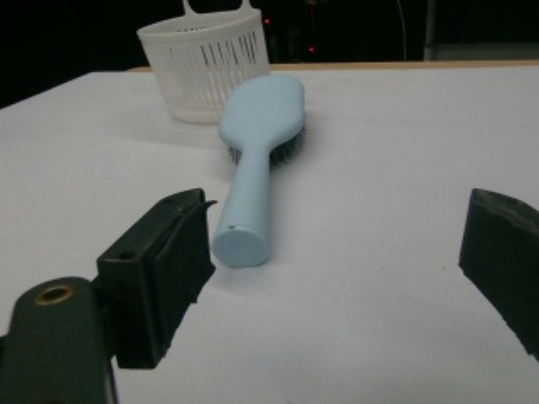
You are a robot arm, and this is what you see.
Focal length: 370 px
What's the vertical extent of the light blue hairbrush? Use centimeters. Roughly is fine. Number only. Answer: 5
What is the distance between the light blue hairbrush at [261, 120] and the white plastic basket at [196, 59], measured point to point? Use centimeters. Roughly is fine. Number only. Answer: 12
